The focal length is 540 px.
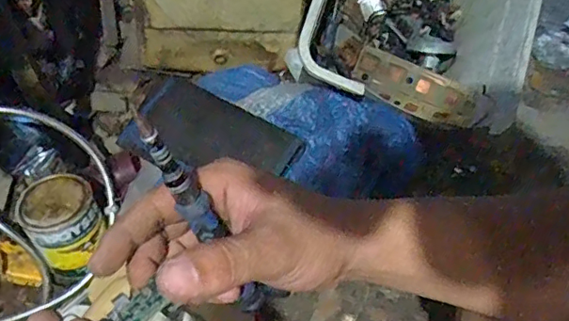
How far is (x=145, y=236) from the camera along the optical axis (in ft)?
0.880

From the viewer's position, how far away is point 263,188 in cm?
27.4

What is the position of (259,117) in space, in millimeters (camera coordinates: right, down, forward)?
(-36, -62, 767)

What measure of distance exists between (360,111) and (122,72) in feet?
1.706

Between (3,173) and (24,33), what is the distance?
27.6 cm

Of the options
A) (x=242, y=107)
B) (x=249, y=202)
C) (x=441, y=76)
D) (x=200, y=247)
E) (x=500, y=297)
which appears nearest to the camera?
(x=200, y=247)

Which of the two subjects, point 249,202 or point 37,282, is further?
point 37,282

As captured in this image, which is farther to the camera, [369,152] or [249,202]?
[369,152]

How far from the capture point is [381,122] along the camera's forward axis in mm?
810

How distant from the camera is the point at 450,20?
99.0cm

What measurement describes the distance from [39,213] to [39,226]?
0.068 ft

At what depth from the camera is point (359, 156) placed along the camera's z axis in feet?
2.657

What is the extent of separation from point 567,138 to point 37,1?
1.076 meters

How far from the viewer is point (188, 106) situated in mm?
757

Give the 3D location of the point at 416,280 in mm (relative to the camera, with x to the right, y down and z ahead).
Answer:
(75, 68, 307)

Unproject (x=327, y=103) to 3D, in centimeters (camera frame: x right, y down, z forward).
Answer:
(6.4, -8.5, 79.1)

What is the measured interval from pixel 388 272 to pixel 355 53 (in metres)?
0.633

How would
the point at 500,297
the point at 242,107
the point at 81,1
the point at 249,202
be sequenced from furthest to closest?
the point at 81,1, the point at 242,107, the point at 500,297, the point at 249,202

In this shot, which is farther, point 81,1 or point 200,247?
point 81,1

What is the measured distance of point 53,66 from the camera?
3.356 feet

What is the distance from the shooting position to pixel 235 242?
235mm

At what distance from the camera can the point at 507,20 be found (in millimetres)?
827

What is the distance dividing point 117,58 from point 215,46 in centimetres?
22.0
